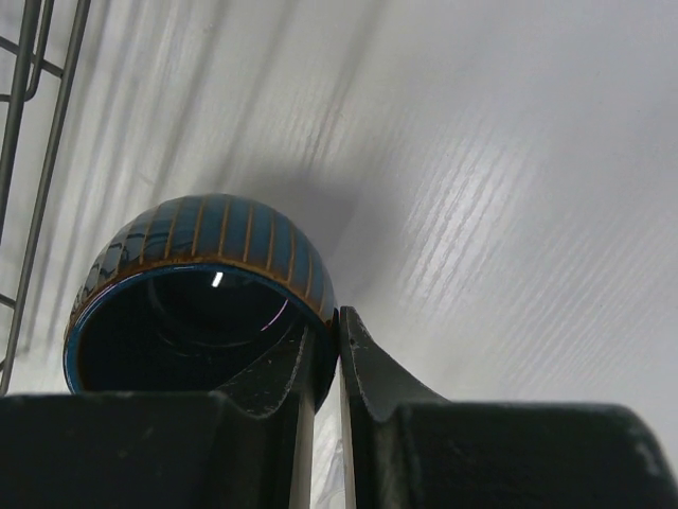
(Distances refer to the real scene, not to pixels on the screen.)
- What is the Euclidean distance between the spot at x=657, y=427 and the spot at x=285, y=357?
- About 20.8 cm, straight-line.
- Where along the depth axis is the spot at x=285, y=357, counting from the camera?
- It's roughly 9.5 cm from the lens.
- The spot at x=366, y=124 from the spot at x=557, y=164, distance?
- Somewhere around 7.7 cm.
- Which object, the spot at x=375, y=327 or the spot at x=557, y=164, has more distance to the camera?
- The spot at x=375, y=327, it's more distant.
